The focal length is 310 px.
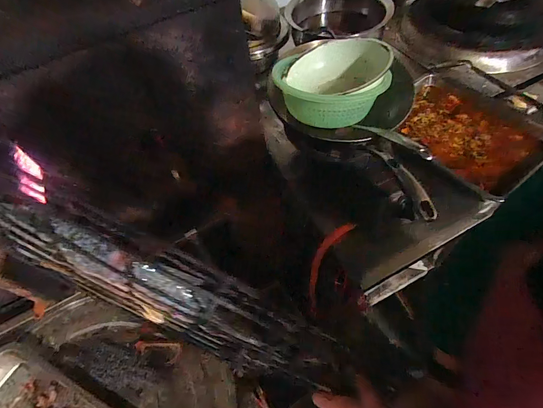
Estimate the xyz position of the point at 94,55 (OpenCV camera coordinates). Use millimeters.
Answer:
(-273, -231, 484)

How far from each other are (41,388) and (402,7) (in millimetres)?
1704

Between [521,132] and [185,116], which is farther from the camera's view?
[521,132]

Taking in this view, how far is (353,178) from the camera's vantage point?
647 millimetres

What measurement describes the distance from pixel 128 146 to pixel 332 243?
46.5 cm

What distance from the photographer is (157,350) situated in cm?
62.4

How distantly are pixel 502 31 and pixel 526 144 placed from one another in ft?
1.622

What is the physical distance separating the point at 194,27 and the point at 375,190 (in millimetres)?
443

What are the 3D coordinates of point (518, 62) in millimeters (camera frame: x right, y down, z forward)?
(814, -465, 979)

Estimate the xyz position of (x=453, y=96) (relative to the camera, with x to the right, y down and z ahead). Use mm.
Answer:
(520, -308, 862)

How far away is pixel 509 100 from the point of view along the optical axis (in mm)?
850

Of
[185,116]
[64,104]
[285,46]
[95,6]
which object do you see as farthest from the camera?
[285,46]

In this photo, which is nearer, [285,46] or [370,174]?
[370,174]

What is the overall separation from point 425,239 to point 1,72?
78.3 cm

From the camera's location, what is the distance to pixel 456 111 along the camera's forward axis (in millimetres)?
831

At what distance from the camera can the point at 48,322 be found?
26.68 inches

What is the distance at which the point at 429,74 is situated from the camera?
89.4cm

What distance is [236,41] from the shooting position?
0.555 metres

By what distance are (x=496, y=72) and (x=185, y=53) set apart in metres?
1.014

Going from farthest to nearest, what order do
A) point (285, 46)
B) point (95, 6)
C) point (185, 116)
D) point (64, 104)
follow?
point (285, 46) → point (185, 116) → point (64, 104) → point (95, 6)

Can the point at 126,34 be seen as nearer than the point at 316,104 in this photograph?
Yes

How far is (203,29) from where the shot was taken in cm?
49.5

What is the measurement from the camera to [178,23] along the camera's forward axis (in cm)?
47.0
